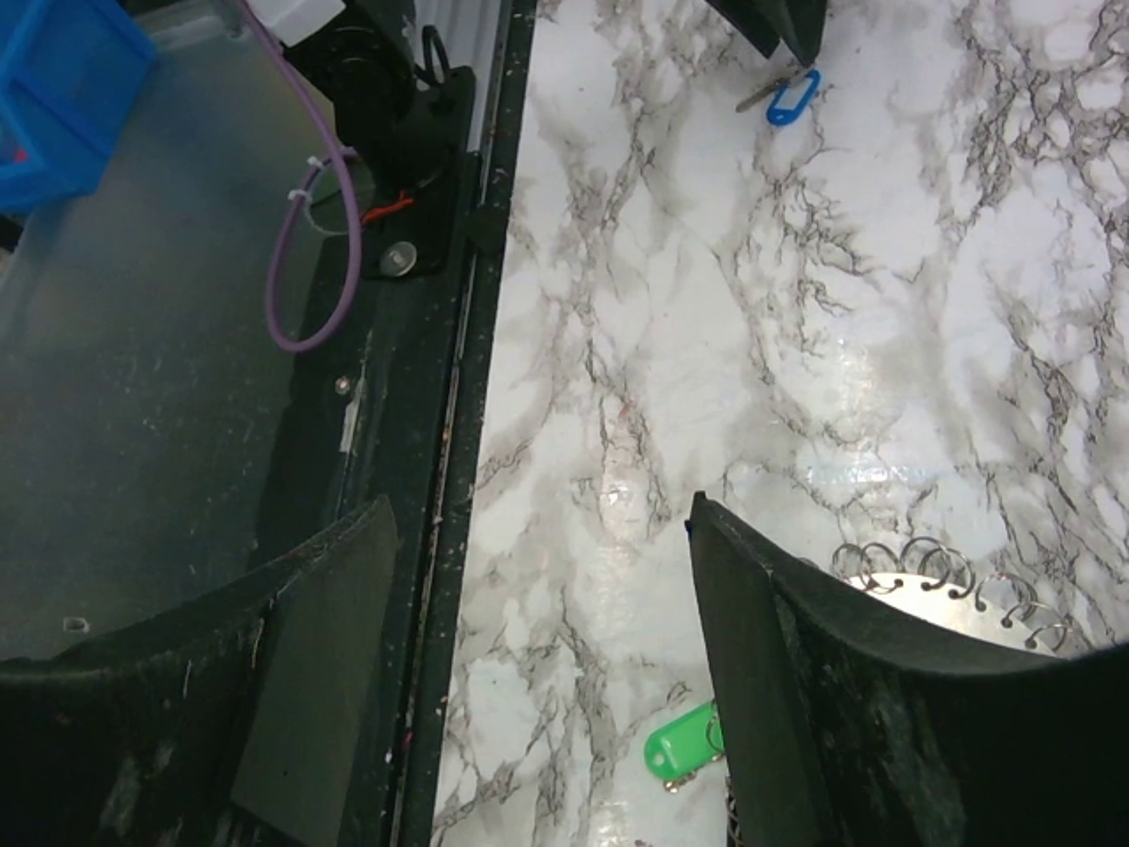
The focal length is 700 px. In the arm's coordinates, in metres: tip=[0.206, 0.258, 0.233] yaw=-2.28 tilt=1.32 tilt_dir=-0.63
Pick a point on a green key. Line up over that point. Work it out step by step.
Green key: pixel (683, 745)
Going straight down, the gripper lands at: (687, 649)
Error right in the picture ≈ -0.005 m
Error up in the picture ≈ -0.044 m
Picture right, in the arm's axes = (cos(yaw), sin(yaw)) = (cos(-2.28), sin(-2.28)) = (-0.651, -0.759)
Picture up, in the arm's axes = (-sin(yaw), cos(yaw)) = (0.759, -0.651)
Move = error right × picture right + error up × picture up = -0.005 × (-0.651, -0.759) + (-0.044) × (0.759, -0.651) = (-0.030, 0.032) m
New position = tip + move = (0.206, 0.258) + (-0.030, 0.032) = (0.176, 0.290) m
Distance to move = √((-0.030)² + 0.032²) = 0.044 m
Lined up before moving (within 0.02 m)? 0.044 ≥ 0.02, so no
